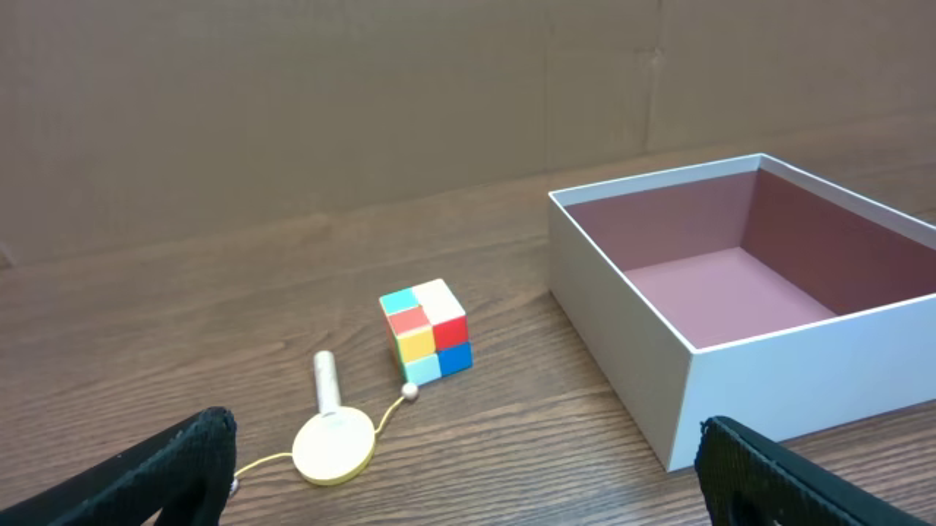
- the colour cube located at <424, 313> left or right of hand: left
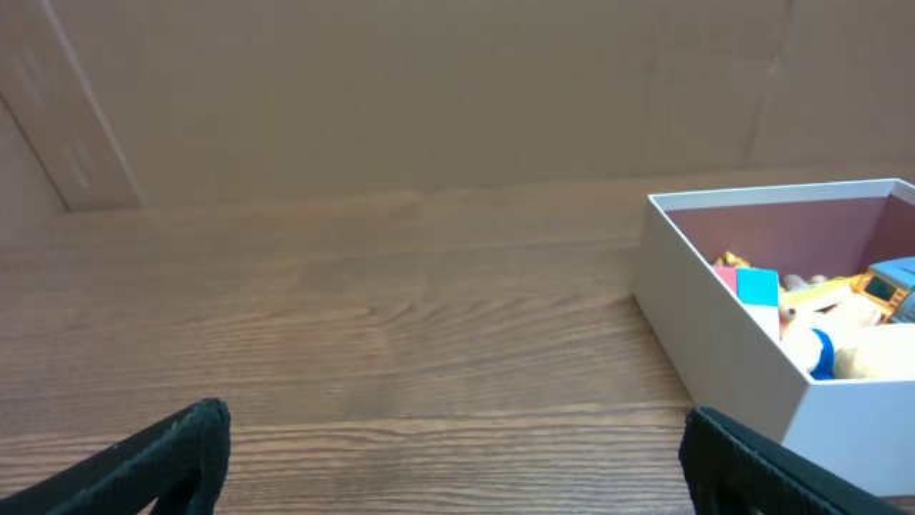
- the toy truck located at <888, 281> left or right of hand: right
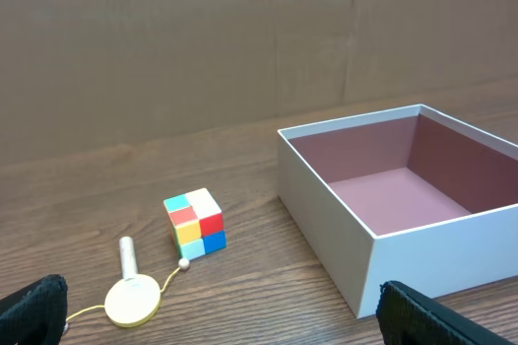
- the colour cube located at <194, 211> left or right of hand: left
